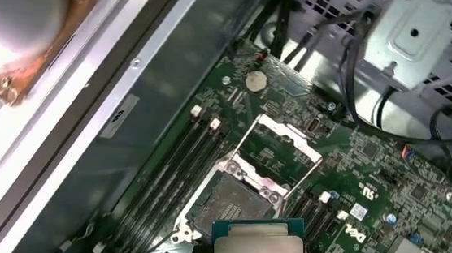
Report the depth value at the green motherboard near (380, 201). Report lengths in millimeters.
The green motherboard near (380, 201) sits about 293 mm away.
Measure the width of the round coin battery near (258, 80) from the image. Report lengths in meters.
Just about 0.02 m.
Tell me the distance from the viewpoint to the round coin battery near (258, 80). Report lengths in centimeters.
Close to 30 cm.
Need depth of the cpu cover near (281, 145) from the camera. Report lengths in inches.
It's 12 in away.
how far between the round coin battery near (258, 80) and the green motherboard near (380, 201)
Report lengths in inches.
My estimate is 6 in.
